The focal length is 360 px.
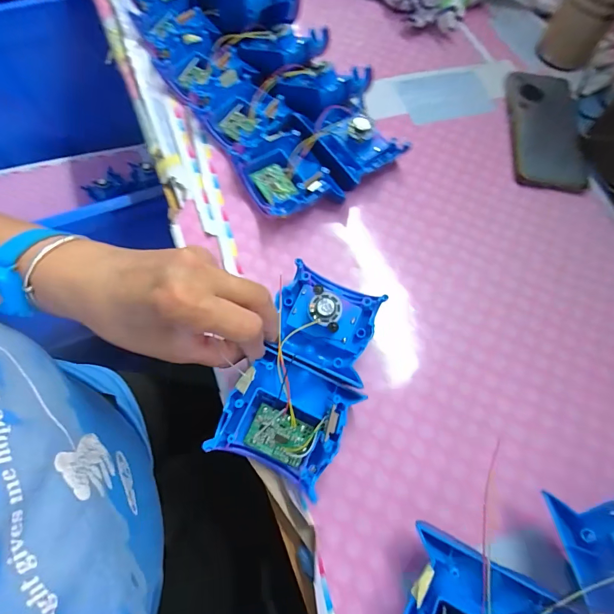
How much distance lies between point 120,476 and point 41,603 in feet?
0.37

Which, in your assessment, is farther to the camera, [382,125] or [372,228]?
[382,125]

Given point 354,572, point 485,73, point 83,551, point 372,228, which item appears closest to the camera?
point 83,551

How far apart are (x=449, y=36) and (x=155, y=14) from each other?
36.2 centimetres

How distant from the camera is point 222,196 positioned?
369 millimetres

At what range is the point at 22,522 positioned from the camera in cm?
19.3

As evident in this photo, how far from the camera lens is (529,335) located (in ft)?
1.07

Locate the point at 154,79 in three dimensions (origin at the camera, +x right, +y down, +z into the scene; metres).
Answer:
(-0.174, -0.259, 0.415)

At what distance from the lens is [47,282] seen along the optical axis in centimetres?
24.1

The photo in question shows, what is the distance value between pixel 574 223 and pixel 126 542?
0.48 metres

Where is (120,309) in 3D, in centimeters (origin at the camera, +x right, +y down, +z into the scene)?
(-11.2, 0.1, 21.8)

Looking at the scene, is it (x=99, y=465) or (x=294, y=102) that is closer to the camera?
(x=99, y=465)

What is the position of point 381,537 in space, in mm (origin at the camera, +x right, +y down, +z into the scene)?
(53, 163, 258)

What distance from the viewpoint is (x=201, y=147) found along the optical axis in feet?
1.26

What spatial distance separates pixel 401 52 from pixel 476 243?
28.4 cm

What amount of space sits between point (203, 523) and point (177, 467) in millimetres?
71

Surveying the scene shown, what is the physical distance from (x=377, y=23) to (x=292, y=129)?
0.26m

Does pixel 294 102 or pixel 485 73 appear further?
pixel 485 73

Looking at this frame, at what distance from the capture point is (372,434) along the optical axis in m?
0.29

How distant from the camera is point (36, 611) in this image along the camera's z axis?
0.17 m

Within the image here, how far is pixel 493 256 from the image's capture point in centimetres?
35.8

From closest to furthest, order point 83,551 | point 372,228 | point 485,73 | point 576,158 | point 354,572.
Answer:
point 83,551
point 354,572
point 372,228
point 576,158
point 485,73

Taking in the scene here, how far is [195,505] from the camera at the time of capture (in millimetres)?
387
